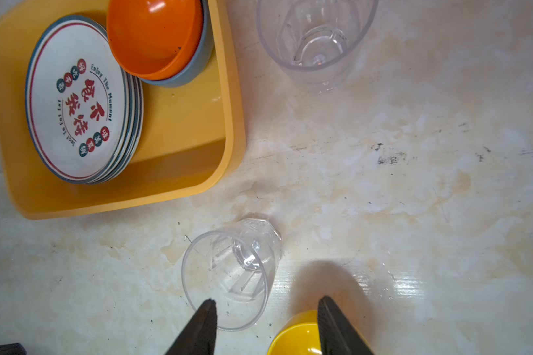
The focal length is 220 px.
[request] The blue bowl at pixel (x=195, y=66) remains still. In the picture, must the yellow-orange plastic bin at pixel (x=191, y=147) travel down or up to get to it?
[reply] up
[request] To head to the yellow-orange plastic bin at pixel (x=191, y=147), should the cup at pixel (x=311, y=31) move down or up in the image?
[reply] down
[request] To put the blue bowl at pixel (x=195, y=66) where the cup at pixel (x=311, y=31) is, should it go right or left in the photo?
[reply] right
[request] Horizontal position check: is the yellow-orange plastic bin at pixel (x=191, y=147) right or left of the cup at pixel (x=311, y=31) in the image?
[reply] left
